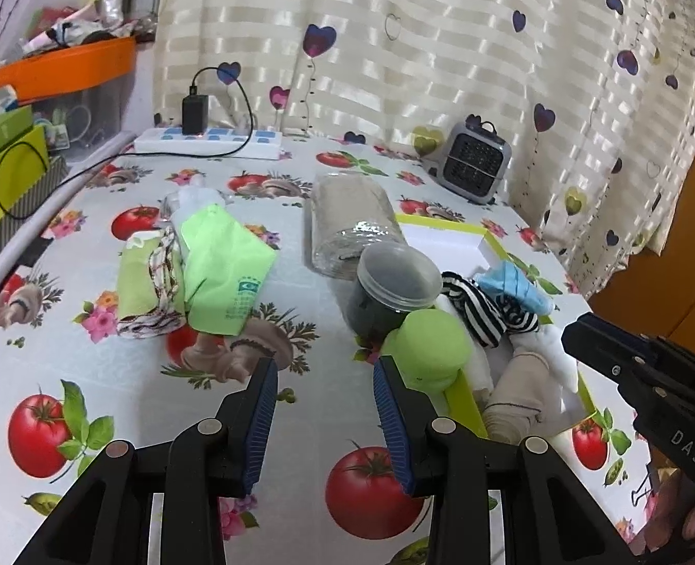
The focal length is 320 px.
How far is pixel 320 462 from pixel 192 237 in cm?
20.8

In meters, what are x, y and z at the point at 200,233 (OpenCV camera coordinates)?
(-0.127, -0.043, 0.252)

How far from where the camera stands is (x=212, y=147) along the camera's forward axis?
44.3 centimetres

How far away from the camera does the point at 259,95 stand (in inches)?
20.36

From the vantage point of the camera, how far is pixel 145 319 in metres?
0.20

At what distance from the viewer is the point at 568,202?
0.65m

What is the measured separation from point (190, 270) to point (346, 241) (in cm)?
13.6

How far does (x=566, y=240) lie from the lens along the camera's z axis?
72.2 cm

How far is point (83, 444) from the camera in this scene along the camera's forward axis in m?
0.14

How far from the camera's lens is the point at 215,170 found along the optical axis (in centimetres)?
41.8

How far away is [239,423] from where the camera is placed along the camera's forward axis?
79mm

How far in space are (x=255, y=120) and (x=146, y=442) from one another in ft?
1.92

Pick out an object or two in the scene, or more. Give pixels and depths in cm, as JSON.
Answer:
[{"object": "patterned cloth", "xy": [149, 284], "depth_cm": 20.8}, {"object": "small grey heater", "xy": [476, 166], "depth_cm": 51.1}, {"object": "plastic-wrapped roll", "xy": [350, 222], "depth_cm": 27.8}, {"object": "power strip", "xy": [211, 140], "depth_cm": 44.0}, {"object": "green pouch", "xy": [221, 269], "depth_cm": 25.8}]

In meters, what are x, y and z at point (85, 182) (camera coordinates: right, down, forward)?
(-0.385, -0.152, 0.335)

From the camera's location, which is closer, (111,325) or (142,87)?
(111,325)

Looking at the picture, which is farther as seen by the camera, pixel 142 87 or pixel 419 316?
pixel 142 87

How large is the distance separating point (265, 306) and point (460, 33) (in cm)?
61.6
